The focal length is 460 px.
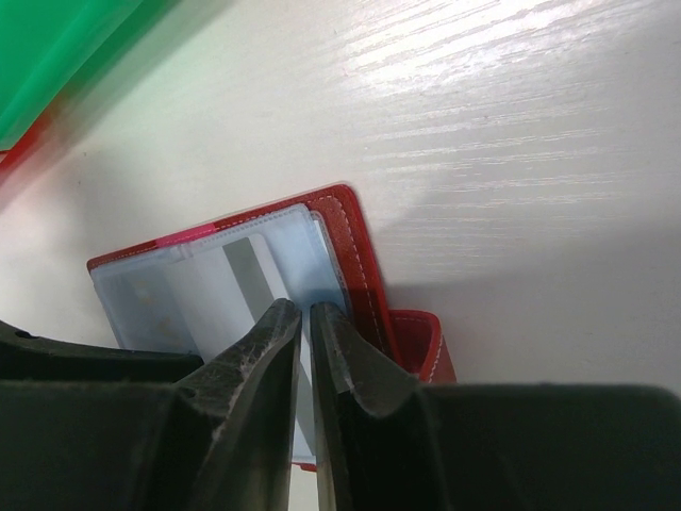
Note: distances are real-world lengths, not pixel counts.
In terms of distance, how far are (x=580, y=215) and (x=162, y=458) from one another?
0.106 m

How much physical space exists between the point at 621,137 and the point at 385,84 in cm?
5.6

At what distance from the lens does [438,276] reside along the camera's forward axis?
0.437 feet

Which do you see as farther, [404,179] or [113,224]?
[113,224]

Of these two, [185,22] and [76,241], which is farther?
[76,241]

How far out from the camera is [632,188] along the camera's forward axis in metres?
0.103

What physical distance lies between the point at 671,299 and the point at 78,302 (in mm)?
269

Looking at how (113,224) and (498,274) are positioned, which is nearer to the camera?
(498,274)

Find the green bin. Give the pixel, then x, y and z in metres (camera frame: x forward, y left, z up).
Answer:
[26, 64], at (0.140, 0.101, 0.061)

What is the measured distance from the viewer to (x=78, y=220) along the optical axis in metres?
0.223

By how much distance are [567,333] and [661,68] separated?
63mm

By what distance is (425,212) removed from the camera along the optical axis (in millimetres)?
129

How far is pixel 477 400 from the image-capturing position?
0.034m

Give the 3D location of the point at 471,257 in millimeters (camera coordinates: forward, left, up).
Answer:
(127, -35, 0)

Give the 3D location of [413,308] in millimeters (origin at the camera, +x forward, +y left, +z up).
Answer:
(141, -22, -16)

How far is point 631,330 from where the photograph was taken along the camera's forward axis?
0.369ft

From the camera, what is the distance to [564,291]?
4.62 inches

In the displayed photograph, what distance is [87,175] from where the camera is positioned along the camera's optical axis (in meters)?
0.206
